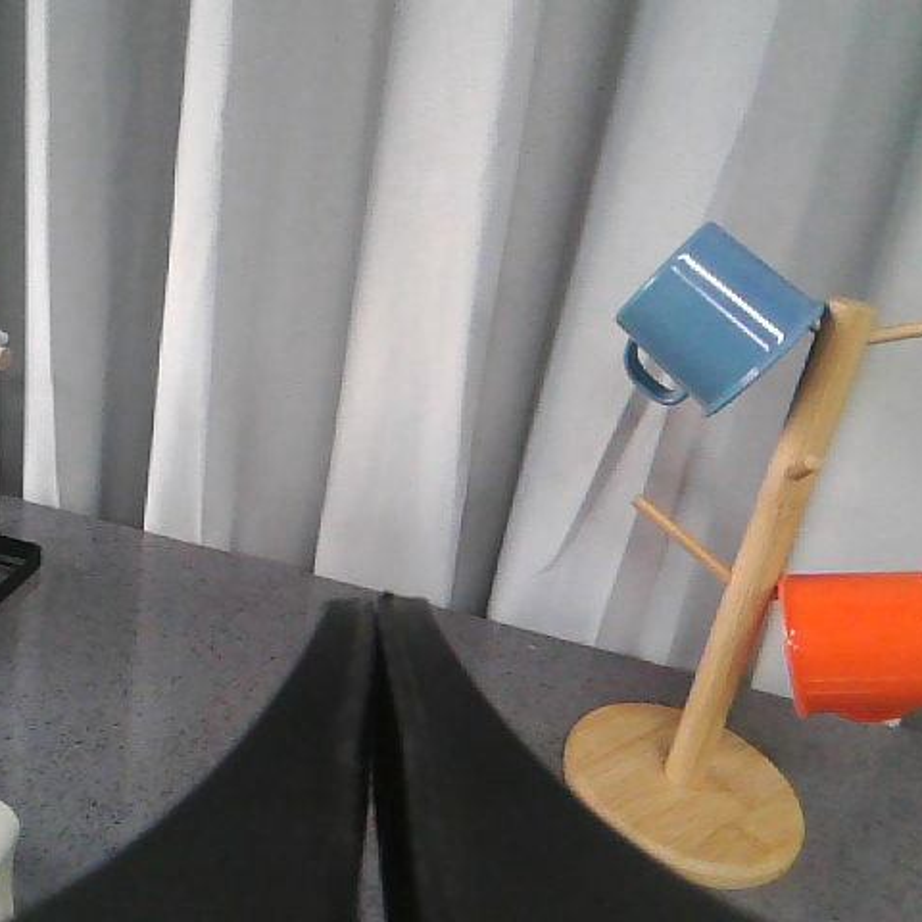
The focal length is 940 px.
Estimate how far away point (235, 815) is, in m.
0.072
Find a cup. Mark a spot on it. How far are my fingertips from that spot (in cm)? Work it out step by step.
Where the fingertips would meet: at (396, 698), depth ≈ 11.7 cm
Cup: at (717, 315), depth ≈ 42.8 cm
Forward = object depth - fingertip depth = 42.8 - 11.7 = 31.1 cm
Right of the fingertips ≈ 15.3 cm
Down from the fingertips ≈ -8.7 cm
Total distance = √(forward² + right² + down²) = √(31.1² + 15.3² + (-8.7)²) = 35.7 cm
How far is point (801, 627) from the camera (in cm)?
46.3
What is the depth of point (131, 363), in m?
0.712
